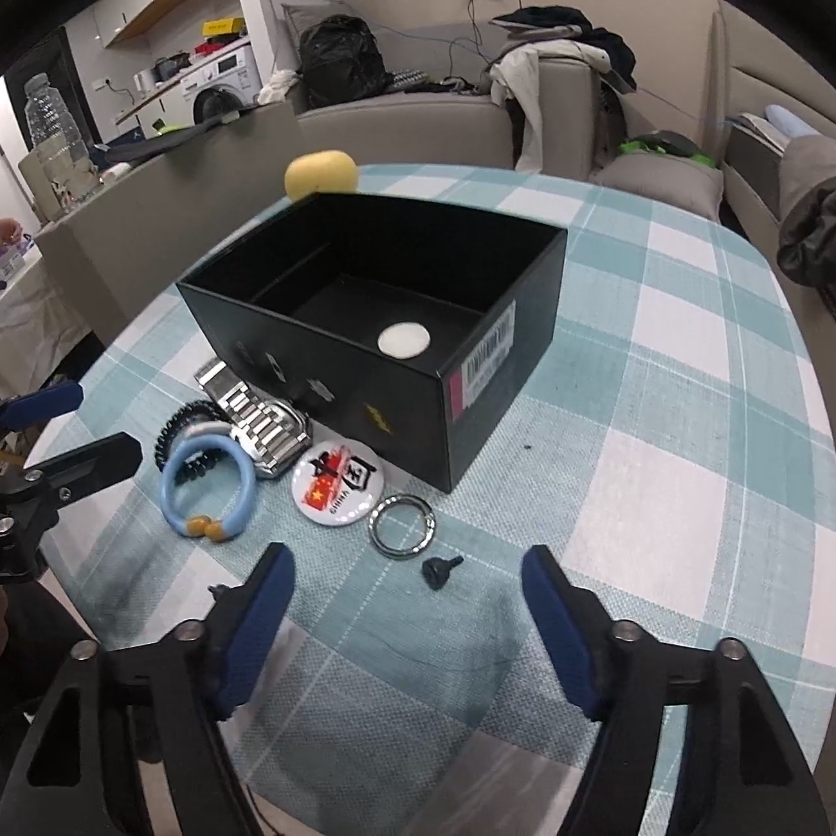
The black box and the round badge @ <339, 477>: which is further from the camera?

the black box

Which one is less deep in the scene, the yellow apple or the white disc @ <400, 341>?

the white disc

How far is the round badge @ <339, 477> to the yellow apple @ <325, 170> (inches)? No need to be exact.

12 in

